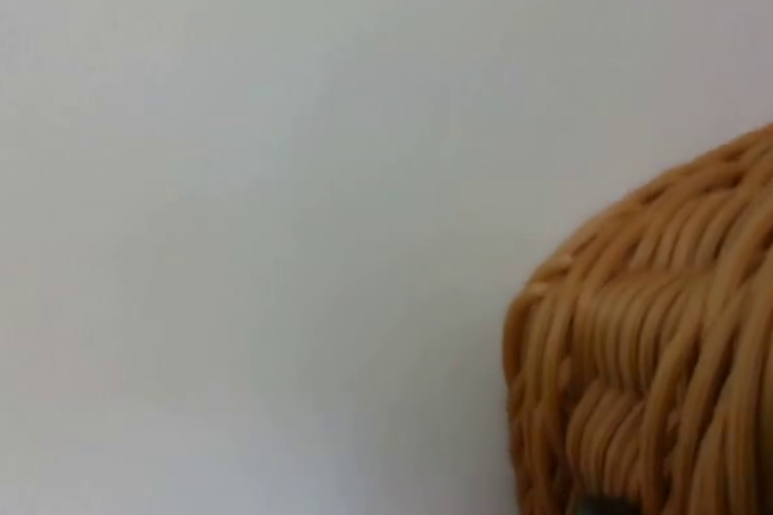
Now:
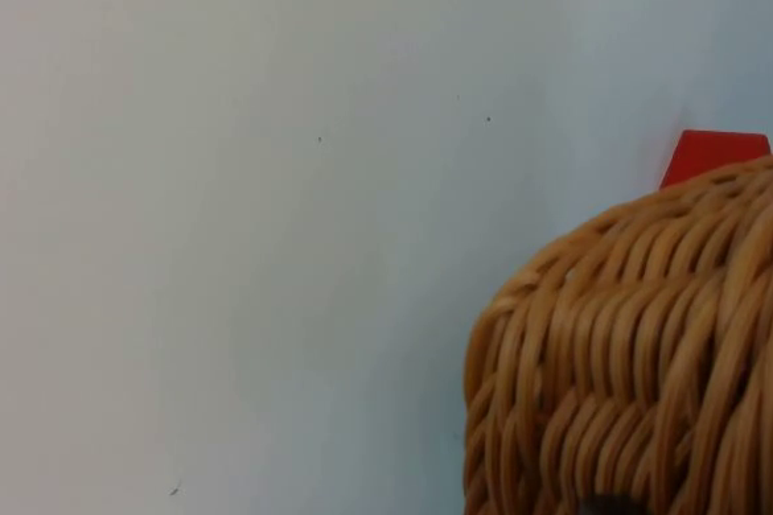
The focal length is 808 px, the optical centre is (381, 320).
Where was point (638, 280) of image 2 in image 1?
moved
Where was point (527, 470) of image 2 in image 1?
moved
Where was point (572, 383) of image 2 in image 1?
moved
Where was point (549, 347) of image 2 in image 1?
moved
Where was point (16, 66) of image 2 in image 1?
out of view
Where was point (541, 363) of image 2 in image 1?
moved
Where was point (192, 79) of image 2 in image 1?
out of view
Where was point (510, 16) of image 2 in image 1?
out of view
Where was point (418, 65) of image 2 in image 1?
out of view
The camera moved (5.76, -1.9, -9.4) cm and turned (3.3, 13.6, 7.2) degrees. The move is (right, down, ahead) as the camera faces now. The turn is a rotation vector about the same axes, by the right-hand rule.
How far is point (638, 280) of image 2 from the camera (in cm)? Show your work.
Match in image 1: it moved, so can't triangulate
Depth: about 12.2 cm
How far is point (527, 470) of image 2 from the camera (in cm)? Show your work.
Match in image 1: it moved, so can't triangulate
Depth: about 13.0 cm
